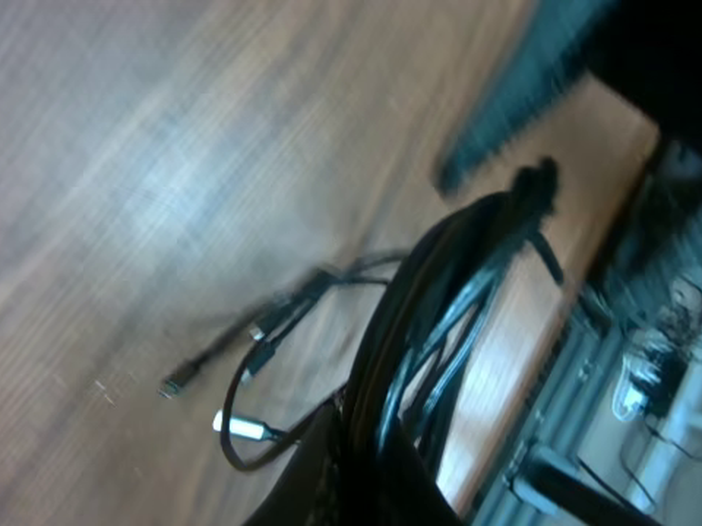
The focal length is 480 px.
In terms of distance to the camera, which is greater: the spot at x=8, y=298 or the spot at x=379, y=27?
the spot at x=379, y=27
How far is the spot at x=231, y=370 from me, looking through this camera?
0.332 m
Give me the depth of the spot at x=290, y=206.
0.345 m
